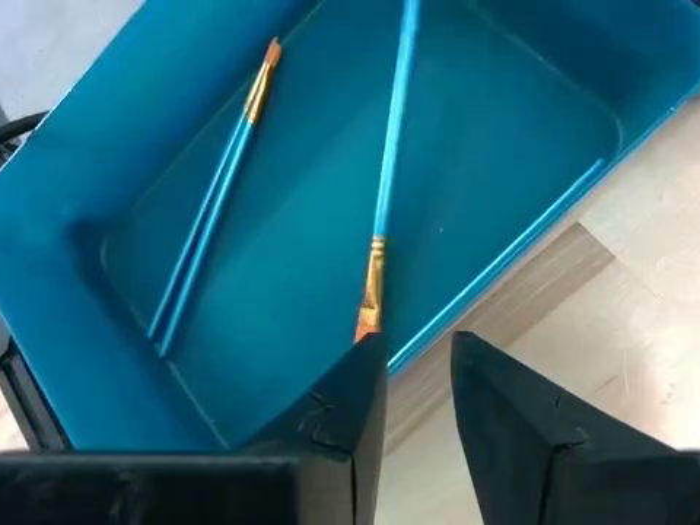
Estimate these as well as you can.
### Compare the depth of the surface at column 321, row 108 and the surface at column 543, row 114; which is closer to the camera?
the surface at column 543, row 114

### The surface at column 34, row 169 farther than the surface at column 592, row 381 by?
0.044 m

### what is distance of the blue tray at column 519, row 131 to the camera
0.210 m

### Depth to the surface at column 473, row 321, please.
0.207 m

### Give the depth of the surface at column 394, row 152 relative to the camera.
0.229 m

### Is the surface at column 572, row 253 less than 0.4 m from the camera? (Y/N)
Y

